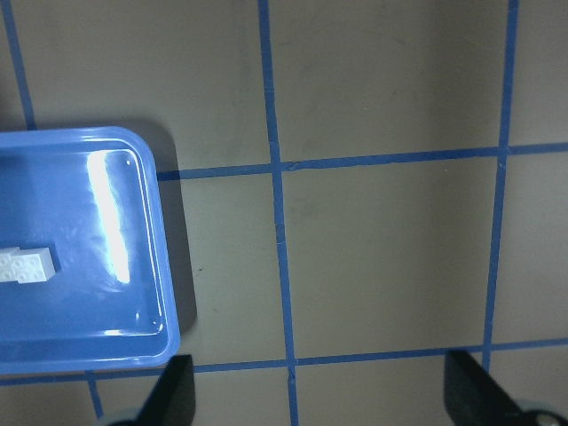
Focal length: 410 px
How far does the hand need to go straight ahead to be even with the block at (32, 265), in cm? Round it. 28 cm along the approach axis.
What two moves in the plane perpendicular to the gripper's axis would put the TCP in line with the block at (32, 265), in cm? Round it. The in-plane displacement from the gripper axis to the block at (32, 265) amounts to 28 cm to the left and 3 cm down.
